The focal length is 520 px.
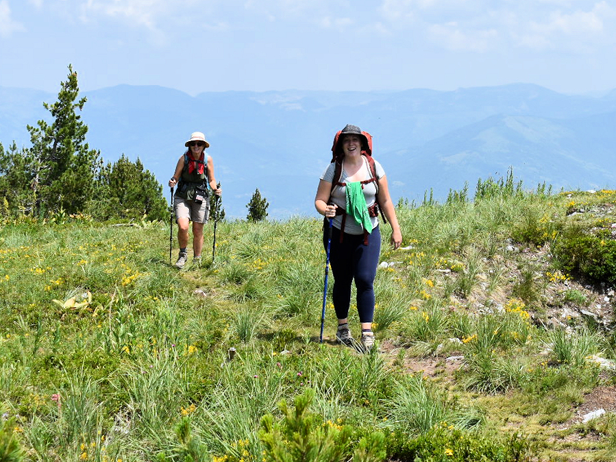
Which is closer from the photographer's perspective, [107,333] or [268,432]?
[268,432]

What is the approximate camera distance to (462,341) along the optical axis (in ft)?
22.6

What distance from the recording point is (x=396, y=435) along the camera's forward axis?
13.8 feet

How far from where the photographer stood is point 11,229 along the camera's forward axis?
14.9 m

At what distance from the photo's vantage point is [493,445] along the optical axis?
13.1ft

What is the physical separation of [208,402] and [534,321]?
21.9 ft

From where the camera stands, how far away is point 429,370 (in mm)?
6181

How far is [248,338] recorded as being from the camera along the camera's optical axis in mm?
6828

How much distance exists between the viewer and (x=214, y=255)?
10.9 metres

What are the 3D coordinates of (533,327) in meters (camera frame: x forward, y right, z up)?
(7.66, 3.39, -1.46)

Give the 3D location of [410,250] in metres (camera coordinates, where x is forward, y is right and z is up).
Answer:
(11.50, 2.28, -0.44)

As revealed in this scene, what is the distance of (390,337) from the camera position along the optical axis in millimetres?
7143

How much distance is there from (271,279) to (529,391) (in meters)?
5.14

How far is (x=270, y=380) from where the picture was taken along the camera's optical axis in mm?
4921

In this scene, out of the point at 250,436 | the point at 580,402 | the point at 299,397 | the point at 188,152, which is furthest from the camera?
the point at 188,152

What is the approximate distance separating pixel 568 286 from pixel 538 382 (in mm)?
5616

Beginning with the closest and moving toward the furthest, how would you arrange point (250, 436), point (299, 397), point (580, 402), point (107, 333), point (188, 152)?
point (299, 397) < point (250, 436) < point (580, 402) < point (107, 333) < point (188, 152)

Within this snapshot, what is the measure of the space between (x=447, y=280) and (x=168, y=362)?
598 centimetres

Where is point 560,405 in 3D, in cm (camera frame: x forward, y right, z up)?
(501, 249, -172)

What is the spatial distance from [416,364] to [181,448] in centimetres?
338

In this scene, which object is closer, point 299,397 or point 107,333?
point 299,397

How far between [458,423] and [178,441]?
238 centimetres

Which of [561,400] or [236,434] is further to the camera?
[561,400]
